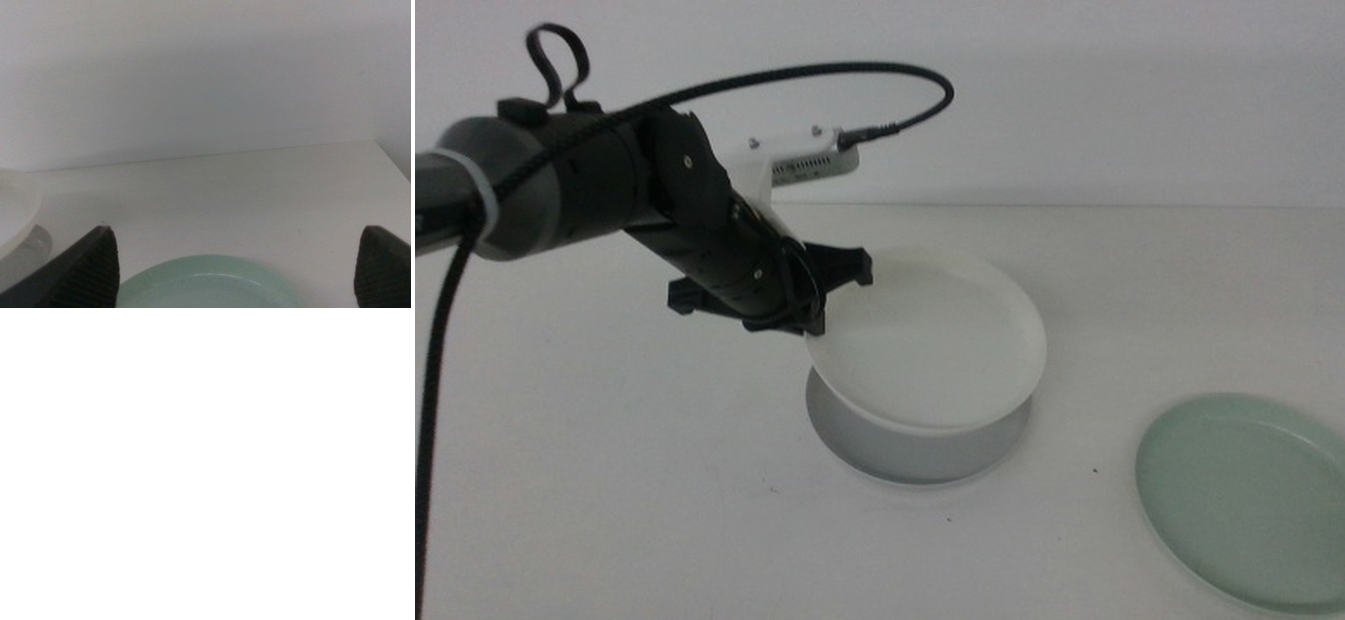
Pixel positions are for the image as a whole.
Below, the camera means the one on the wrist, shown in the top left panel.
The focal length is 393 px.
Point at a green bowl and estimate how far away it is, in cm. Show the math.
Pixel: (212, 286)
Opposite edges: (126, 281), (286, 281)
Apparent size = 286 - 126 = 160 px
Real size ~ 14.9 cm
Depth = focal length * real size / apparent size = 393 * 14.9 / 160 = 36.6 cm
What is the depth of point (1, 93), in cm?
62.8
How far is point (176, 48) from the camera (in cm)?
59.3
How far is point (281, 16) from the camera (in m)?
0.570
